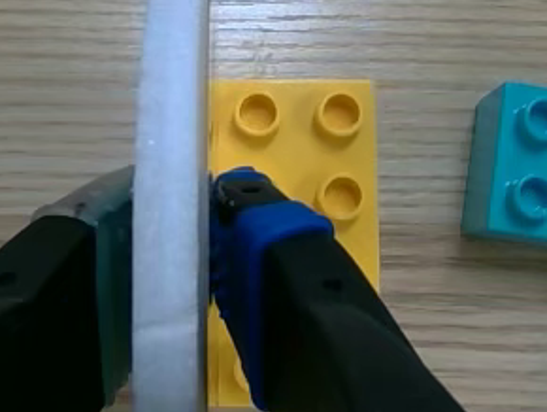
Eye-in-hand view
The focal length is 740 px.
Prompt: How far away does pixel (142, 365) sit from the point where this was shot? Use inches.
Response: 2.7 in.

Prompt: Give me the direct distance from pixel (297, 33) to pixel (529, 240). Use inches.
Response: 2.9 in.

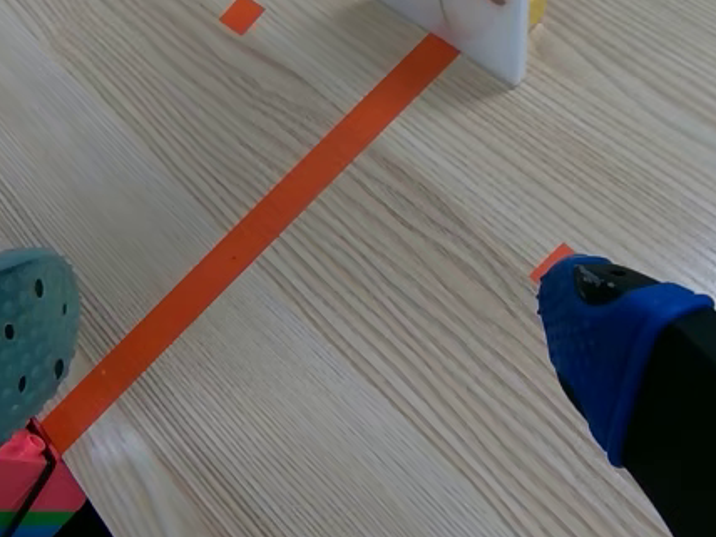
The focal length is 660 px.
Prompt: How far away does pixel (589, 34) sit from the point where this was shot? Use inches.
Response: 11.5 in.

Prompt: Give me the direct distance from pixel (680, 107) to pixel (589, 34). Use inches.
Response: 2.1 in.

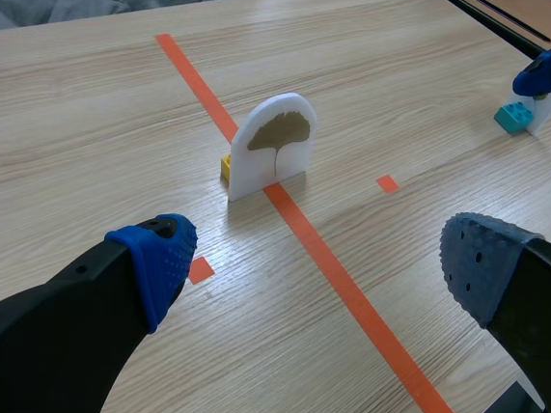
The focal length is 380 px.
Prompt: How far away does pixel (38, 65) sit from the point where this was shot? Use inches.
Response: 17.2 in.

Prompt: Give me the direct distance from pixel (325, 253) to pixel (209, 103). Use inches.
Response: 8.7 in.

